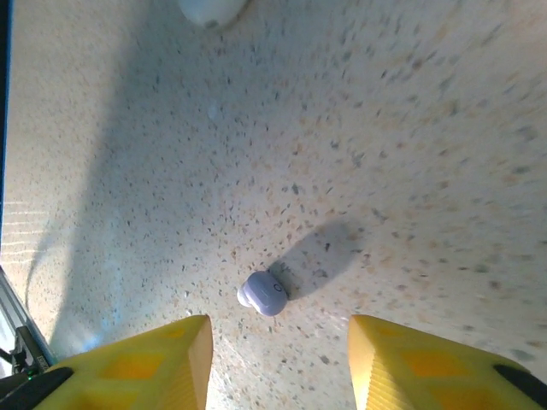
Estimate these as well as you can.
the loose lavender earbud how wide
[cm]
2.0
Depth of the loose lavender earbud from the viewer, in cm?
14.5
